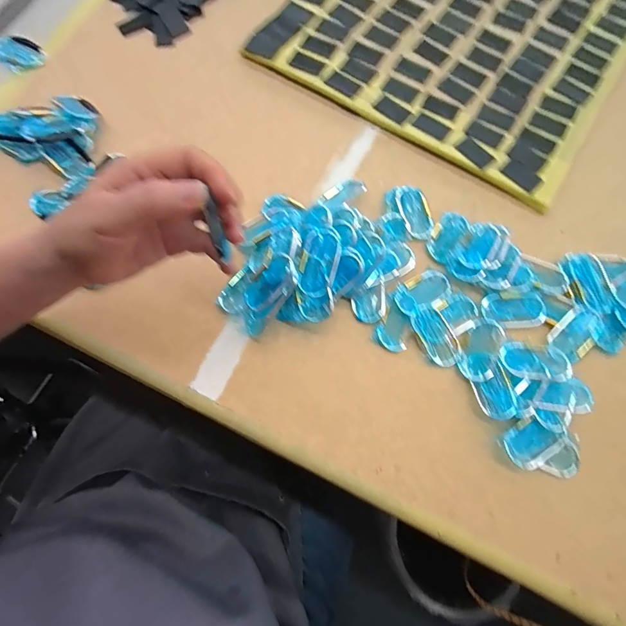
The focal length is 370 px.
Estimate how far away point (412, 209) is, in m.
0.385
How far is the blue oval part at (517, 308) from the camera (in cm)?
35.5
